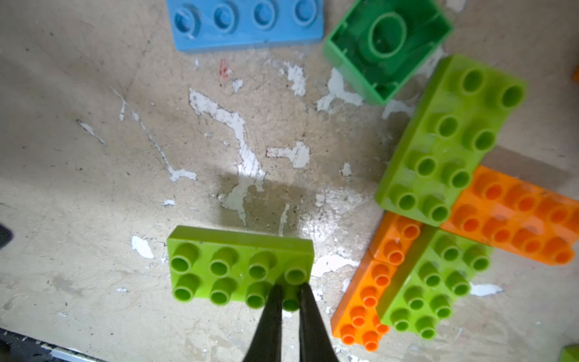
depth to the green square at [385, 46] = 0.080 m.
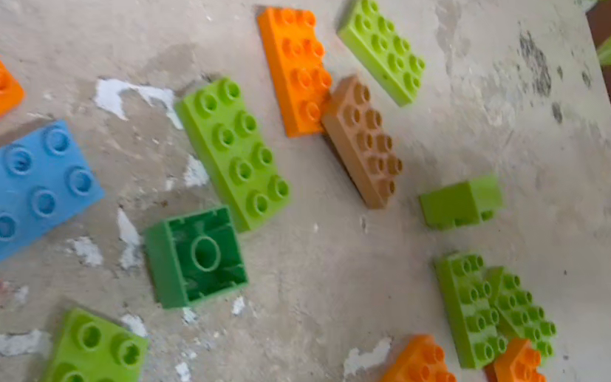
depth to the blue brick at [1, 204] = 0.147 m.
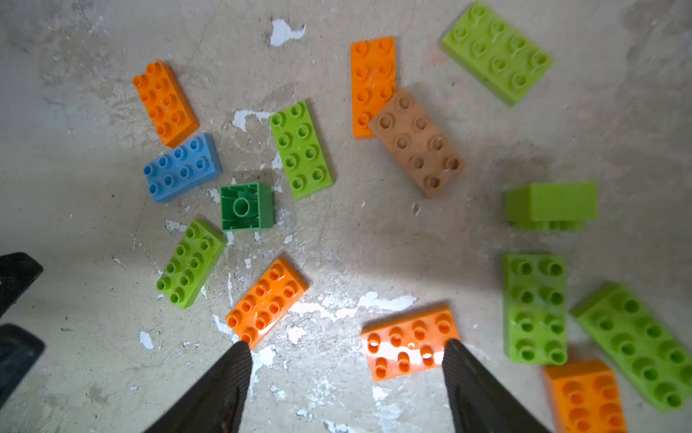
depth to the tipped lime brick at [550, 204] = 0.132 m.
